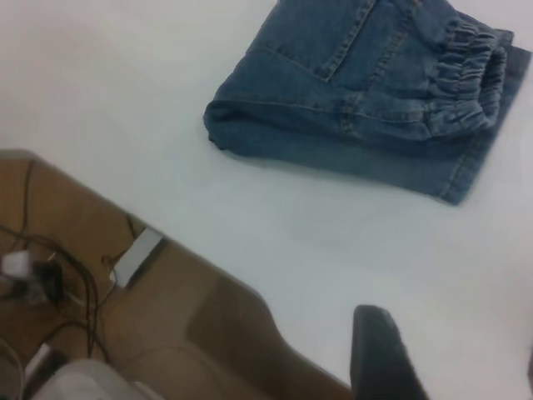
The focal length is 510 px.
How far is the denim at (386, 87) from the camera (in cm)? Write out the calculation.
Real size ≈ 25.6 cm
Edge pixels: (245, 55), (505, 115)
Size in pixels = sqrt((505 - 245)^2 + (115 - 55)^2) = 267 px
Distance = focal length * real size / size in pixels = 510 * 25.6 / 267 = 48.9 cm
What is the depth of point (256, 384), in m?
1.283
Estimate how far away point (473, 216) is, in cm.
43.3
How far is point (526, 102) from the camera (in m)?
0.476
